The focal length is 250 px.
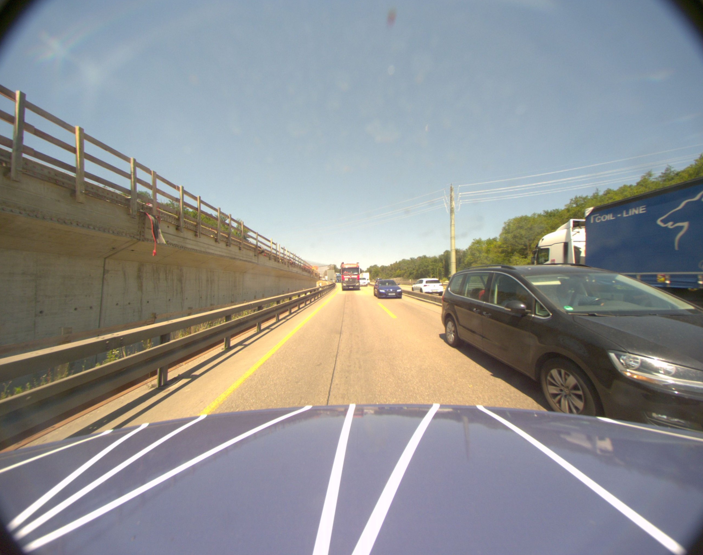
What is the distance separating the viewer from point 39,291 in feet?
19.6

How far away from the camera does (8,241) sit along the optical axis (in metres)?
5.07

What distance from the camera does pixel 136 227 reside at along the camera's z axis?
7.49 meters

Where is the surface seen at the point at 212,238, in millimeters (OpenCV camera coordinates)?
(-6552, -1825, 11658)

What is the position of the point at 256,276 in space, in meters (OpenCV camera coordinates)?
(-7.73, -0.04, 20.20)

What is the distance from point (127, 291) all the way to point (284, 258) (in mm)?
16521

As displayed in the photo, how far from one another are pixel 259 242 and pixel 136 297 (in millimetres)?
9466

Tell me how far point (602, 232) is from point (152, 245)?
15.4 m

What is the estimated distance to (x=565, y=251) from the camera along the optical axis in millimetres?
10561

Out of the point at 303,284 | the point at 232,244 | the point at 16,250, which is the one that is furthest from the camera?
the point at 303,284

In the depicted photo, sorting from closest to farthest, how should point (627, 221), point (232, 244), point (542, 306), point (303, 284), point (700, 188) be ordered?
point (542, 306)
point (700, 188)
point (627, 221)
point (232, 244)
point (303, 284)

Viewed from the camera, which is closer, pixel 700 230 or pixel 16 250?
pixel 16 250

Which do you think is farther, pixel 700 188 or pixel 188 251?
pixel 188 251

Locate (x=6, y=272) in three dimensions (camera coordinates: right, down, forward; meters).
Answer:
(-7.49, -0.11, 5.40)

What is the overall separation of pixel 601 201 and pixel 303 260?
91.2 meters

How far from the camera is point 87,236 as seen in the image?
19.9ft

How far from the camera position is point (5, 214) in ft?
15.2

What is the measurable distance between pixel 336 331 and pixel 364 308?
5908 mm

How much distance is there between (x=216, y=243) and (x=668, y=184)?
3589 inches

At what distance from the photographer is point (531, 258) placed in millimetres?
63805

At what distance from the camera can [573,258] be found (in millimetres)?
9953

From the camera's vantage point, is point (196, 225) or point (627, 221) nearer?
point (627, 221)

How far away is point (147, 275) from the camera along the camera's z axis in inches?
361
